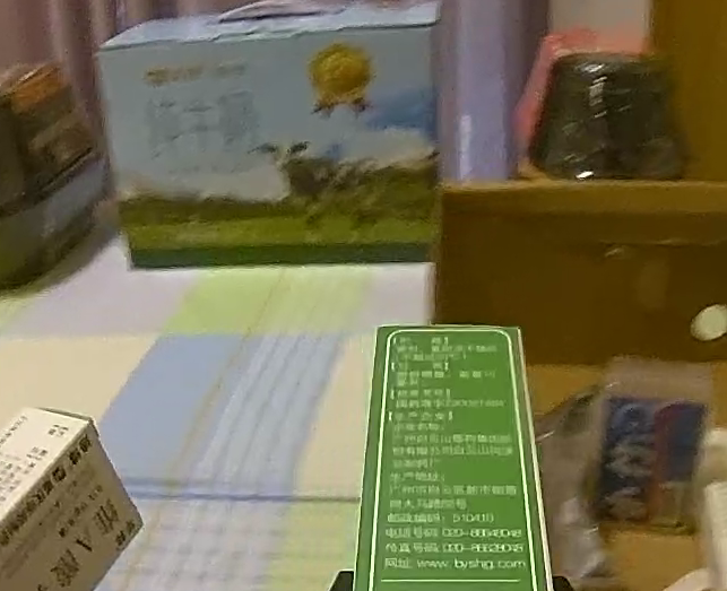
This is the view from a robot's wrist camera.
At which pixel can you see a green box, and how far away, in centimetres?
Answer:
(457, 573), 10.4cm
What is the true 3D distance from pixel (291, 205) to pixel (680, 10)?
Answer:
About 41.2cm apart.
